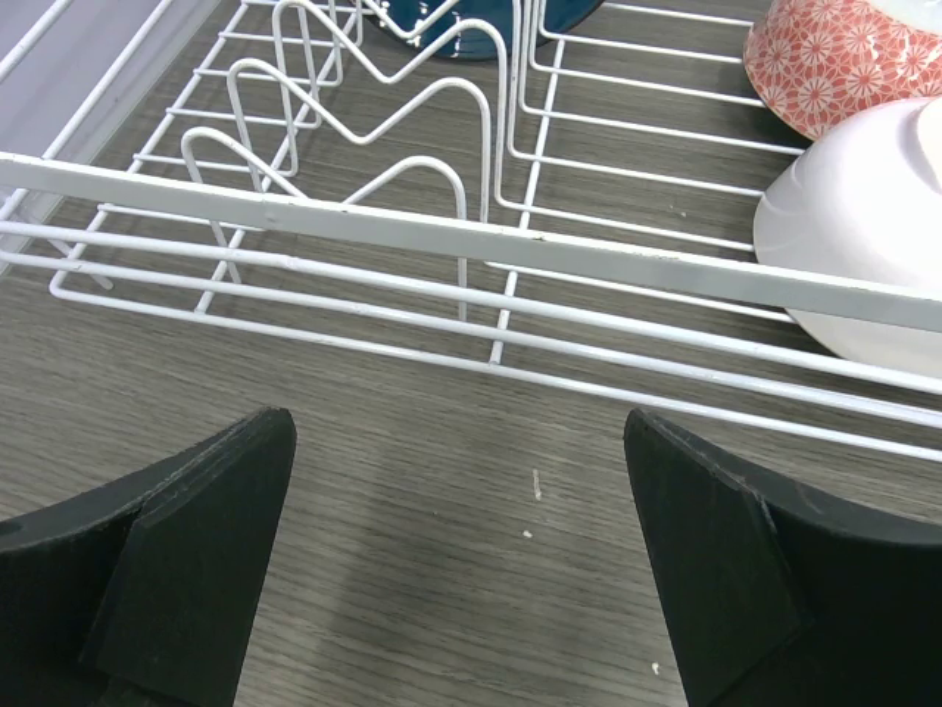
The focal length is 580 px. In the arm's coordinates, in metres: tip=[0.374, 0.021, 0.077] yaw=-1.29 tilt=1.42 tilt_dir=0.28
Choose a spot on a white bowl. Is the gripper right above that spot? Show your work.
White bowl: at (869, 236)
Where the gripper would land: (464, 500)
Gap right in the picture ≈ 0.127 m
Gap up in the picture ≈ 0.060 m
Picture right, in the arm's axes = (cos(yaw), sin(yaw)) = (cos(-1.29), sin(-1.29)) = (0.277, -0.961)
Picture up, in the arm's axes = (-sin(yaw), cos(yaw)) = (0.961, 0.277)
Move = gap right × picture right + gap up × picture up = 0.127 × (0.277, -0.961) + 0.060 × (0.961, 0.277) = (0.093, -0.105) m
New position = tip + move = (0.374, 0.021) + (0.093, -0.105) = (0.467, -0.084) m
Length of the move = √(0.093² + (-0.105)²) = 0.140 m
Lined up (within 0.02 m)? 0.140 ≥ 0.02, so no
